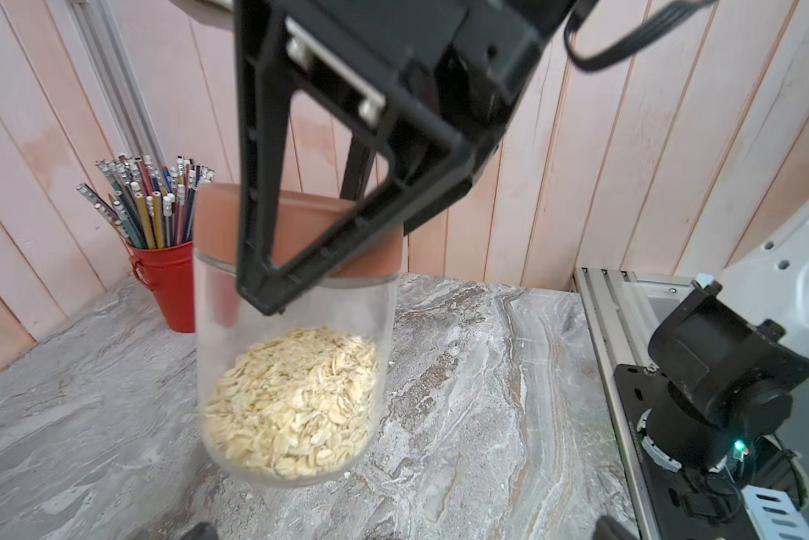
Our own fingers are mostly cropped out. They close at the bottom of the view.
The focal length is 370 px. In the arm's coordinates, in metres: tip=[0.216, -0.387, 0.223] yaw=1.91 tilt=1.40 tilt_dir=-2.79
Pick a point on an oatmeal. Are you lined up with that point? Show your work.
Oatmeal: at (295, 405)
Going straight down, the gripper lands: below the image
Gap right in the image ≈ -0.044 m
Gap up in the image ≈ 0.052 m
Image right, in the arm's axes = (cos(yaw), sin(yaw)) = (cos(1.91), sin(1.91)) = (-0.333, 0.943)
Image up, in the arm's axes = (-sin(yaw), cos(yaw)) = (-0.943, -0.333)
Move = gap right × image right + gap up × image up = -0.044 × (-0.333, 0.943) + 0.052 × (-0.943, -0.333) = (-0.034, -0.059) m
Target = tip + move = (0.216, -0.387) + (-0.034, -0.059) = (0.182, -0.446) m
Distance to move = √((-0.034)² + (-0.059)²) = 0.068 m
Lined up (within 0.02 m)? 0.068 ≥ 0.02, so no
